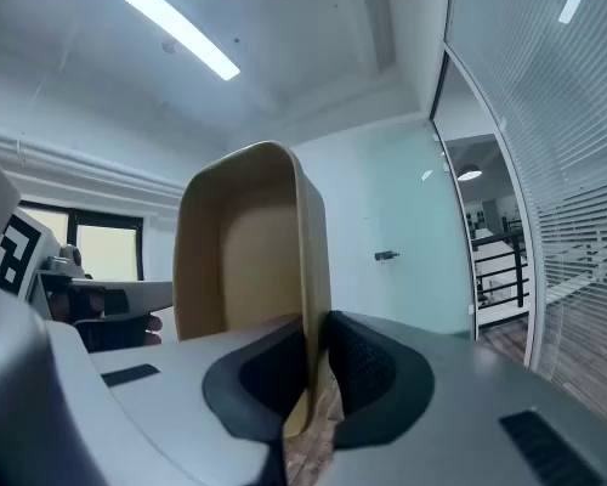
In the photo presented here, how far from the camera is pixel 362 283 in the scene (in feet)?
6.636

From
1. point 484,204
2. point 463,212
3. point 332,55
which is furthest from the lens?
point 484,204

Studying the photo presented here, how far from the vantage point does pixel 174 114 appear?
226.8 centimetres

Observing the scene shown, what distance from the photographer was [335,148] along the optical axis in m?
2.136

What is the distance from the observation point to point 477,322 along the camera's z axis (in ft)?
4.708

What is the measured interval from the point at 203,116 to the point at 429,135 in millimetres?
3410

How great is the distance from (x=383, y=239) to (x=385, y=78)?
2492 mm

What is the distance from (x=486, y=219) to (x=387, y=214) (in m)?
2.069

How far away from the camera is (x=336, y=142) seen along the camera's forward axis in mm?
2127

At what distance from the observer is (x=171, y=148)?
7.666 ft

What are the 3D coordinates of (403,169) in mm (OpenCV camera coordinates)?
(1098, -793, 1746)

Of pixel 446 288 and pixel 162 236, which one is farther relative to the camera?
pixel 162 236

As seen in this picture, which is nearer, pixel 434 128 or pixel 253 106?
pixel 434 128

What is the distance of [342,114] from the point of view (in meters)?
2.277

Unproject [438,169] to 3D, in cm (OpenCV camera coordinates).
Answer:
(146.1, -76.8, 158.8)

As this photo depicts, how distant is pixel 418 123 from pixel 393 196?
0.984 metres

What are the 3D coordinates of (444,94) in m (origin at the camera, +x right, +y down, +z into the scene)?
(1.955, -2.038, 1.634)

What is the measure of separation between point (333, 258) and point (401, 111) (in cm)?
220.9

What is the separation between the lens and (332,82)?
2.295 m

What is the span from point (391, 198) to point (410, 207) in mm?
228

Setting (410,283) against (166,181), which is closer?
(410,283)

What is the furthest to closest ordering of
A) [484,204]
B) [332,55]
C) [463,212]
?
[484,204] > [332,55] > [463,212]

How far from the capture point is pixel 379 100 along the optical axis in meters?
2.051
